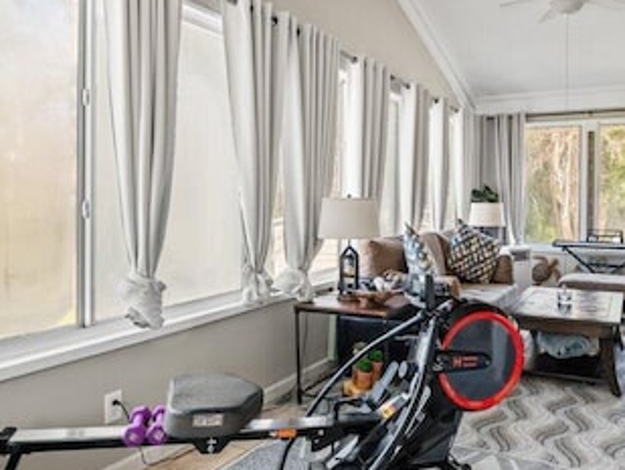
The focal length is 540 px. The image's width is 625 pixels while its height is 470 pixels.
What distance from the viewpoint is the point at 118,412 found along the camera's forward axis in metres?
2.49

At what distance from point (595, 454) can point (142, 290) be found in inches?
84.9

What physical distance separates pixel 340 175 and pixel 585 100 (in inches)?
145

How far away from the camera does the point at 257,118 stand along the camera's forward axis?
2.93 m

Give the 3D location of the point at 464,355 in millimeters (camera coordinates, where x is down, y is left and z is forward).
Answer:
(420, -546, 1889)

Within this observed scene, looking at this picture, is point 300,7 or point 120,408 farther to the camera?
point 300,7

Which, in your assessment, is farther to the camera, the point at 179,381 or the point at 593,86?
the point at 593,86

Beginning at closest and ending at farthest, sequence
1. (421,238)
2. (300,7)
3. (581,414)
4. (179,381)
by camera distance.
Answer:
(179,381), (581,414), (300,7), (421,238)

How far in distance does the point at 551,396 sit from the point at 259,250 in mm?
1922

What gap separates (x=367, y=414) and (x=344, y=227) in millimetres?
1299

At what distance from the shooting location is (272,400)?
3337mm

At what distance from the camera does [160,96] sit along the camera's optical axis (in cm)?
241

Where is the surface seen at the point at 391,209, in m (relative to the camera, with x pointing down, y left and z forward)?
(-0.25, -0.78, 5.12)

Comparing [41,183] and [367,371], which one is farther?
[367,371]

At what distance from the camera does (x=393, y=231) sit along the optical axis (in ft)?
16.8

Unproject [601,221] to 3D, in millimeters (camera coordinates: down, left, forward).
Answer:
(-160, -3518, 6141)

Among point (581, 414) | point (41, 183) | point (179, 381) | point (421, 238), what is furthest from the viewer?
point (421, 238)

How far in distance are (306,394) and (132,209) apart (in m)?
1.64

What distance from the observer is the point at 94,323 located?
2509 mm

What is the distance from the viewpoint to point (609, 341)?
3111mm

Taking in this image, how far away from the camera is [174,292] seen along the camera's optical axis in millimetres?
2939

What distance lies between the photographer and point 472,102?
21.6ft

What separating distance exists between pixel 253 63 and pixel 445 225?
363 centimetres
